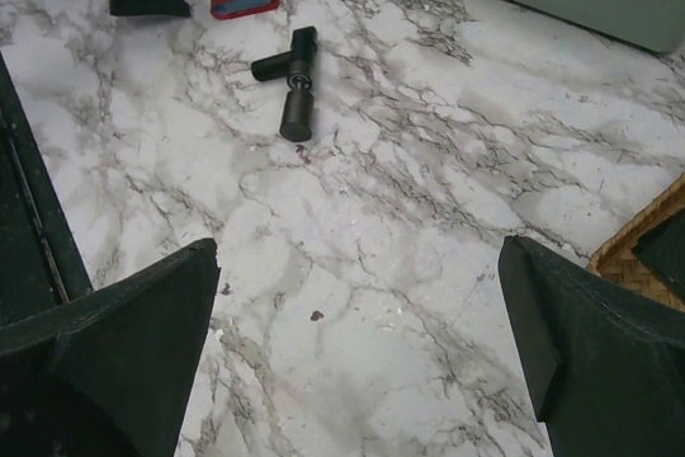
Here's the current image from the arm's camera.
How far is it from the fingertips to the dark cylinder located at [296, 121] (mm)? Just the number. 294
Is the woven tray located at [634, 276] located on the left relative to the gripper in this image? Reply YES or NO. NO
